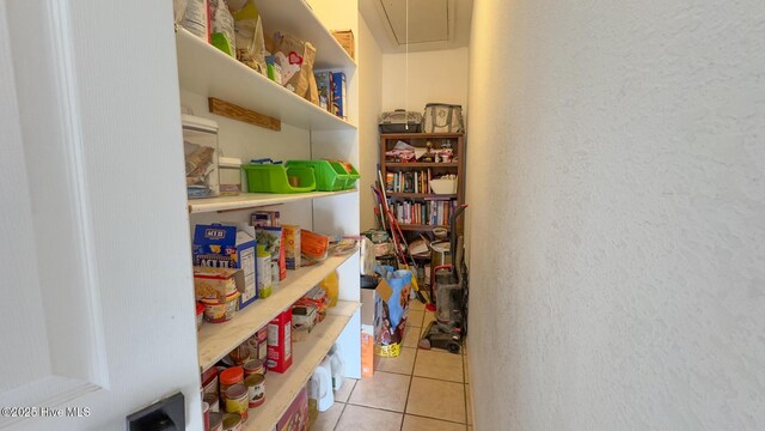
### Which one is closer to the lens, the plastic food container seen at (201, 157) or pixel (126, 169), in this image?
Pixel (126, 169)

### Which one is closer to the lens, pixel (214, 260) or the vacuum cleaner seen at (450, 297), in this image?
Pixel (214, 260)

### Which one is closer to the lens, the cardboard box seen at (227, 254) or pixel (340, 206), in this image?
The cardboard box seen at (227, 254)

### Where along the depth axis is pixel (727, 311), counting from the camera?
About 0.48 meters

